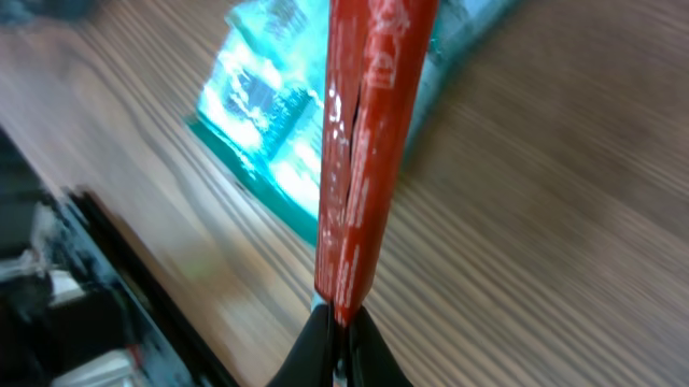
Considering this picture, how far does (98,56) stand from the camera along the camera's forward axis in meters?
0.33

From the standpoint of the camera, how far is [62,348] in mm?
237

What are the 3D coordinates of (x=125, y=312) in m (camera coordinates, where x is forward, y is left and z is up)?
(0.290, 0.181, -0.100)

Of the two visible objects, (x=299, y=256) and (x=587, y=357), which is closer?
(x=587, y=357)

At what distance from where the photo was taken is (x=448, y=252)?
182 mm

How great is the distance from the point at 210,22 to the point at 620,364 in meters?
0.31

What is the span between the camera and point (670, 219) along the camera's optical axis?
0.445ft

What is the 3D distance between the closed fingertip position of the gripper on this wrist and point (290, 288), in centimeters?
15.6

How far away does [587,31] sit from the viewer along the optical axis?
14.1cm

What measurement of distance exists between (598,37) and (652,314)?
11.6 centimetres

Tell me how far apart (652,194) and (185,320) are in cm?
33.2

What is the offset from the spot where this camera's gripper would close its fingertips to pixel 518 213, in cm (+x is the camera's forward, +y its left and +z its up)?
(6.8, -8.3, 2.5)

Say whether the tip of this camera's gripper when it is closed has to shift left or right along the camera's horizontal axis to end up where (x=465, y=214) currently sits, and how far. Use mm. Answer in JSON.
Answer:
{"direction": "right", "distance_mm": 63}

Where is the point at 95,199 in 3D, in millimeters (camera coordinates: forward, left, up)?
(368, 262, -7)

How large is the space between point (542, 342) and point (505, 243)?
5.0 cm

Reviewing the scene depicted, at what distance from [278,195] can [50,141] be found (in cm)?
36.2

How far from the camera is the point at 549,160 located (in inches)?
6.05

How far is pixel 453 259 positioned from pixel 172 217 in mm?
238

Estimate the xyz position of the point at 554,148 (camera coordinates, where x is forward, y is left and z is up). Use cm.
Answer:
(15.2, -9.4, 1.9)

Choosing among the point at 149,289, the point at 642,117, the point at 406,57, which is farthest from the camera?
the point at 149,289

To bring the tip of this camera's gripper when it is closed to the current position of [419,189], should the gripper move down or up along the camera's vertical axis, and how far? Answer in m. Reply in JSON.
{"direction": "up", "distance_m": 0.036}

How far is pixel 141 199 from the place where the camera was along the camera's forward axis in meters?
0.32

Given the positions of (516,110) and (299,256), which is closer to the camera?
(516,110)

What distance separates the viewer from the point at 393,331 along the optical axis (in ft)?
0.68

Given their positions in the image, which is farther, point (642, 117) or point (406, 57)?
point (642, 117)

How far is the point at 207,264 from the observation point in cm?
28.7

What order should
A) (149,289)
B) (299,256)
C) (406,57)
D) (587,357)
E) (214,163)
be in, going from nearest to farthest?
(406,57) → (587,357) → (299,256) → (214,163) → (149,289)
